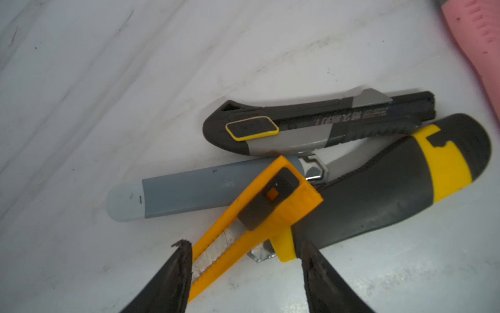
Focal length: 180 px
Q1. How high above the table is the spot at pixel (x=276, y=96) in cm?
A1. 0.0

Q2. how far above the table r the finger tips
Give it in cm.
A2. 3.6

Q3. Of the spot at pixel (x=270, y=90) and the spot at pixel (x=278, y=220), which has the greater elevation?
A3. spot at pixel (x=278, y=220)

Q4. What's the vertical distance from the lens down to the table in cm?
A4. 13.4

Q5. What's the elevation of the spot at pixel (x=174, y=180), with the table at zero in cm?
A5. 1.5

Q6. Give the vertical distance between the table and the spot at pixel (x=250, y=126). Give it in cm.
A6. 2.1

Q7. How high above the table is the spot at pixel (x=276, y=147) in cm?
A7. 1.6

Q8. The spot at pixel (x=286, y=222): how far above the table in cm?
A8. 2.4

